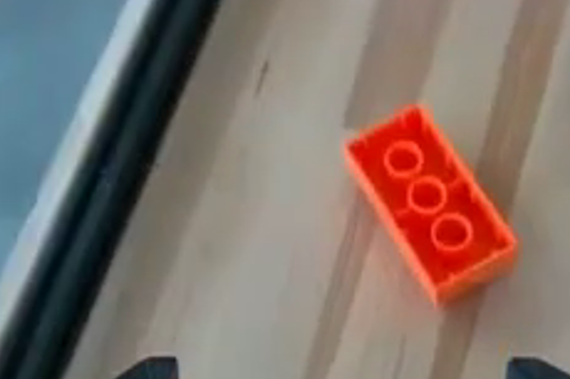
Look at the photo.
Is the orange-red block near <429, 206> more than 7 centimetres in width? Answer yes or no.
no
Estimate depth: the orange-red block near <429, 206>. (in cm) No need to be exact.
roughly 28 centimetres
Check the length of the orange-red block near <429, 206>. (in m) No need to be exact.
roughly 0.07 metres
